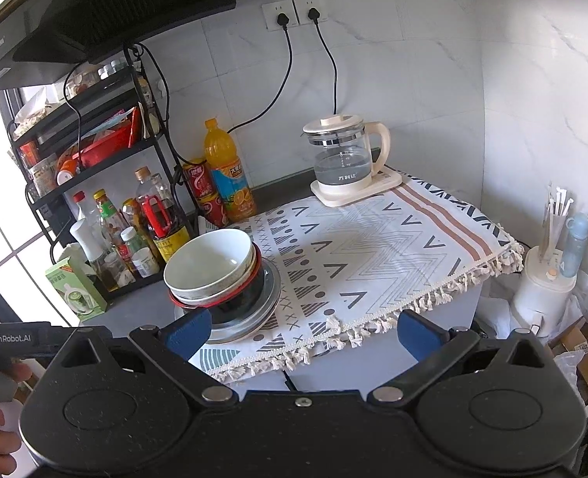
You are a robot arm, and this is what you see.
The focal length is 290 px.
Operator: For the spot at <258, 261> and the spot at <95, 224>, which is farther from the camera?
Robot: The spot at <95, 224>
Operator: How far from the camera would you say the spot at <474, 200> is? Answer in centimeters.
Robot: 116.0 centimeters
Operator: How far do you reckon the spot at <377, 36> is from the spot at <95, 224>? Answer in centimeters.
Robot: 97.5 centimeters
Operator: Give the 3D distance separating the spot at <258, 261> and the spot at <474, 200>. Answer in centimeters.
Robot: 116.6 centimeters
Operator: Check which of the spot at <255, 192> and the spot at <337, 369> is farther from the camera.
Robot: The spot at <255, 192>
